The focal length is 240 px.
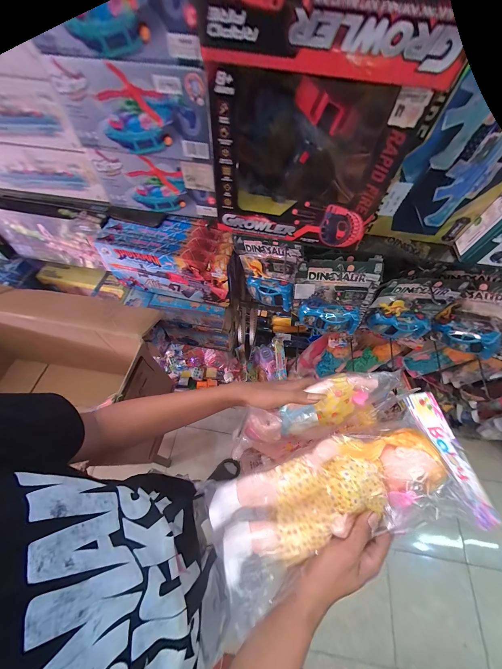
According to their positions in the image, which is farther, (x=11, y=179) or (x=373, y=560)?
(x=11, y=179)

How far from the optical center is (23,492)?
22.6 cm

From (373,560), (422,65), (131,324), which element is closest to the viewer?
(422,65)

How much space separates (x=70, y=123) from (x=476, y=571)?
219.6 cm

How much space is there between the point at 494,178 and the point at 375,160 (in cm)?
19.9

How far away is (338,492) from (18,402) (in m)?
0.42

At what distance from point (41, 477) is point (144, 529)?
15.2 centimetres

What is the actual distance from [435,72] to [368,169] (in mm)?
98

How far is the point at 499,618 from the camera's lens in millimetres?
1112

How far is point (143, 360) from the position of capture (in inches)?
23.65

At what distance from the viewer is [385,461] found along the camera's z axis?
34.2cm

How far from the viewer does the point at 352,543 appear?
0.979 feet

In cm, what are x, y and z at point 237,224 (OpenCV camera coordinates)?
(-2.3, -19.4, 42.2)

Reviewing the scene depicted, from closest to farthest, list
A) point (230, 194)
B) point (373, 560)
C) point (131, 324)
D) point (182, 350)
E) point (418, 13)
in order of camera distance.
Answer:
1. point (418, 13)
2. point (373, 560)
3. point (230, 194)
4. point (131, 324)
5. point (182, 350)

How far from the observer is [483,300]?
0.59m

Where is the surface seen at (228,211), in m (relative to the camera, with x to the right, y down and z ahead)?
(-0.038, -0.209, 0.410)

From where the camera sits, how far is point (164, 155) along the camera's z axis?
361mm

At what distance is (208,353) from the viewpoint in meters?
1.31

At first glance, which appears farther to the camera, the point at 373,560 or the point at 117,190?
the point at 117,190

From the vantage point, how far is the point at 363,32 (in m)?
0.21

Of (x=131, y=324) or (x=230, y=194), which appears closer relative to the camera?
(x=230, y=194)

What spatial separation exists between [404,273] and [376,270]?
0.09 m

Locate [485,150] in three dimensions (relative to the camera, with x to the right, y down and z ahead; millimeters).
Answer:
(312, -245, 321)
